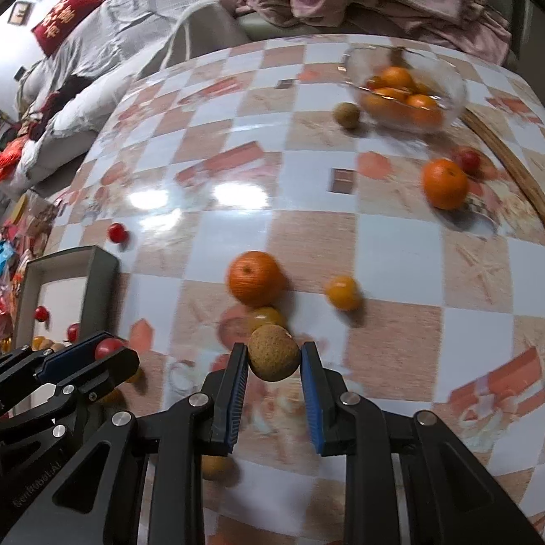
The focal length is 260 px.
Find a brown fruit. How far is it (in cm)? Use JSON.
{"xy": [273, 349], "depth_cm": 11.2}
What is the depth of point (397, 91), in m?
0.165
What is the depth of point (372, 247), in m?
0.169
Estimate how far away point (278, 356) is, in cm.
11.1
